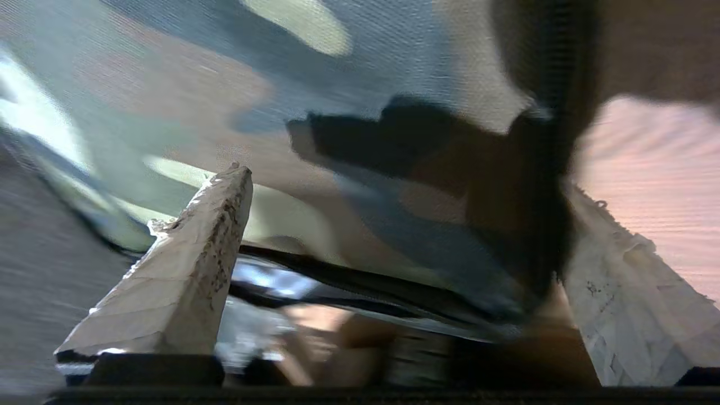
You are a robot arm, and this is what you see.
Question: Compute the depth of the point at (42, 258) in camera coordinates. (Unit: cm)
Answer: 48.2 cm

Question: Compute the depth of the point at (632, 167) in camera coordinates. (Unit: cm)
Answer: 26.0 cm

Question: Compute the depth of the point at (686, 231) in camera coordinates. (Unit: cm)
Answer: 27.0 cm

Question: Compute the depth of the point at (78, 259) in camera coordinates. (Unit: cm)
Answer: 51.7 cm

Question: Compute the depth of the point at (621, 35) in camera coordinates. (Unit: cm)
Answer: 21.4 cm

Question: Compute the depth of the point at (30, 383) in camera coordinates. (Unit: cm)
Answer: 47.5 cm

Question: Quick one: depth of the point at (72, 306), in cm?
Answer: 51.0 cm

